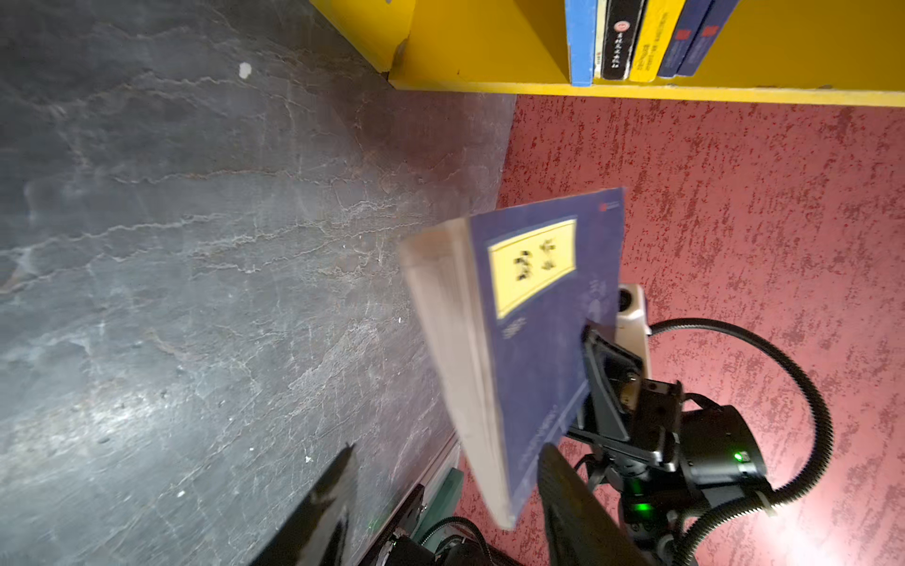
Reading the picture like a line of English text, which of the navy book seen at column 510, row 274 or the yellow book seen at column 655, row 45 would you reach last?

the yellow book

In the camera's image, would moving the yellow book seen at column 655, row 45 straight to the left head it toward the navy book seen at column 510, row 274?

yes

